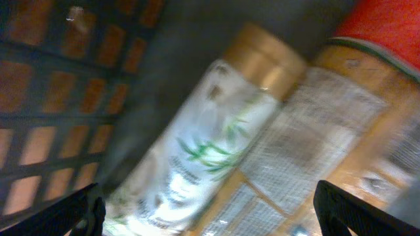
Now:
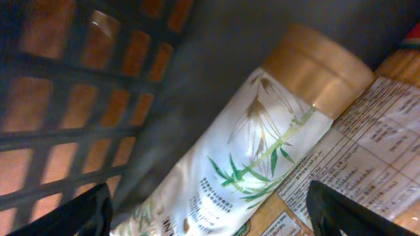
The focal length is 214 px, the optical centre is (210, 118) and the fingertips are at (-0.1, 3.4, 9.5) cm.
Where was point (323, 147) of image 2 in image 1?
[274, 125]
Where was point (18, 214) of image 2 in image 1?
out of view
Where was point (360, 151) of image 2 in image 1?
[301, 126]
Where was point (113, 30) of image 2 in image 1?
[90, 25]
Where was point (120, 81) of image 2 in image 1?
[97, 71]
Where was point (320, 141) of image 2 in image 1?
[271, 119]
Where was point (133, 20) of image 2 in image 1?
[108, 16]
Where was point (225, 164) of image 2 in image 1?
[191, 140]
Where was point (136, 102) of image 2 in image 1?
[113, 91]
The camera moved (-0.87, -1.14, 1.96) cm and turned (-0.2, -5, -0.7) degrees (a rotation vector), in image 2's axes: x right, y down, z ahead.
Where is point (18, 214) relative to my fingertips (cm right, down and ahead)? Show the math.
Same point in image 1: out of view, so can't triangulate
Depth by eye ≈ 12.4 cm
Right of the camera ≈ -11.3 cm
Down from the camera ≈ 5.6 cm
Offset = (right, down, depth) - fingertips = (-11.3, 5.6, 12.4) - (-0.1, 3.4, 9.5) = (-11.2, 2.2, 2.9) cm
Is that point where the fingertips would close? no
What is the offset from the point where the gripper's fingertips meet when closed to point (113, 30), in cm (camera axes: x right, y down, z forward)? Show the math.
Same point in image 1: (90, 25)
Lens distortion: small
Corrected for the turn = (90, 25) rotated by (0.2, 5, 0.7) degrees = (114, 27)
Parallax in y = 27 - 30 = -3 px, too small to triangulate
Depth by eye ≈ 12.5 cm
Right of the camera = (x - centre x) × depth / focal length = (113 - 210) × 12.5 / 214 = -5.7 cm
Down from the camera = (y - centre y) × depth / focal length = (30 - 118) × 12.5 / 214 = -5.1 cm
Offset = (right, down, depth) - fingertips = (-5.7, -5.1, 12.5) - (-0.1, 3.4, 9.5) = (-5.6, -8.5, 3.0) cm
Is that point where the fingertips would close? no
